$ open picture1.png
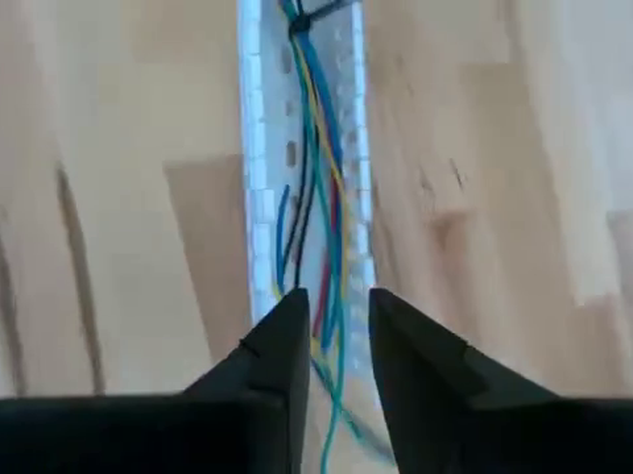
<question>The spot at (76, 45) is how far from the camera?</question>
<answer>194mm</answer>
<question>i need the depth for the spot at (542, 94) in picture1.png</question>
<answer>268mm</answer>
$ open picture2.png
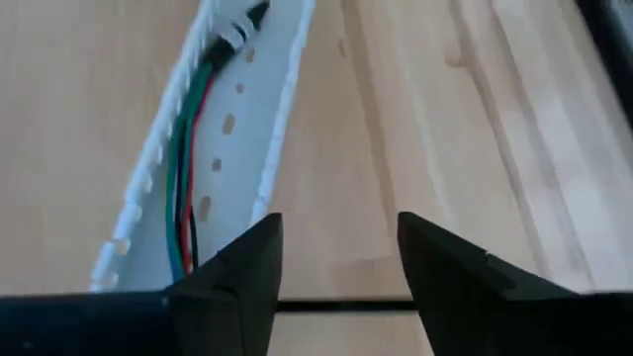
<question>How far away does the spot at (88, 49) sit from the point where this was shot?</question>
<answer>165mm</answer>
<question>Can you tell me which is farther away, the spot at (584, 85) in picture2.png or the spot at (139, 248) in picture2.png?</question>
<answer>the spot at (584, 85) in picture2.png</answer>
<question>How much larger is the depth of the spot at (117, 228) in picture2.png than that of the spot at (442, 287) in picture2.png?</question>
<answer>67mm</answer>
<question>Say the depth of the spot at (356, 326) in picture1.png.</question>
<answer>228mm</answer>
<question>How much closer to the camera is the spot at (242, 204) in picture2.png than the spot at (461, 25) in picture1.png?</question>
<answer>85mm</answer>
